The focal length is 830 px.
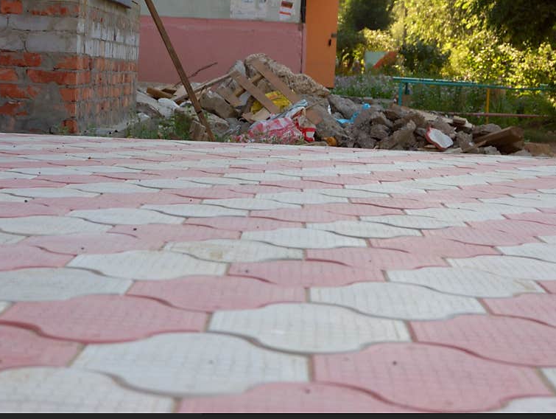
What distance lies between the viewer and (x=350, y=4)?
118ft

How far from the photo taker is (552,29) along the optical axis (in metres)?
13.9

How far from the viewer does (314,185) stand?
3831 mm

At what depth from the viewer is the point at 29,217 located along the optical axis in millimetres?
2698

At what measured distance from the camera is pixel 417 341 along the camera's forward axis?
1577 millimetres

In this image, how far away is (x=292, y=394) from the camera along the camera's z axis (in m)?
1.28

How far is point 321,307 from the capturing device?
69.8 inches

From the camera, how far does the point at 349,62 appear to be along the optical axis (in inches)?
1269

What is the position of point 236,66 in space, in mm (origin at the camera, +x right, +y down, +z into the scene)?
(-587, -2038, 11782)

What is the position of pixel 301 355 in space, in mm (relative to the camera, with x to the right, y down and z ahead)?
(42, 261, 1470)

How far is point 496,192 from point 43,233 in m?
2.28

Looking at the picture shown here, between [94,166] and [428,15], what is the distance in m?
19.2

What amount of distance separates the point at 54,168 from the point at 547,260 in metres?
2.50

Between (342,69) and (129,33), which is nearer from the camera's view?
(129,33)

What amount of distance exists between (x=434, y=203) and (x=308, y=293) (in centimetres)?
165

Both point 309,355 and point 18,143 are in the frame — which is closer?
point 309,355

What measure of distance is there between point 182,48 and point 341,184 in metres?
12.2

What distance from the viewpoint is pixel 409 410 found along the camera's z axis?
1241 mm

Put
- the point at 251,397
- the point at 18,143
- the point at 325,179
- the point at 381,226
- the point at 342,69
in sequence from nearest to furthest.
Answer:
the point at 251,397 → the point at 381,226 → the point at 325,179 → the point at 18,143 → the point at 342,69

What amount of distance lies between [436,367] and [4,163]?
3.19 m

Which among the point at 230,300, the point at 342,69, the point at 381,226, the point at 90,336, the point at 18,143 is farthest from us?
the point at 342,69

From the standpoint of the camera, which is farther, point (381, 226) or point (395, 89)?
point (395, 89)

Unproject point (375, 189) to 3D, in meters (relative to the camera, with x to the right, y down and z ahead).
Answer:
(0.45, -0.09, 3.83)
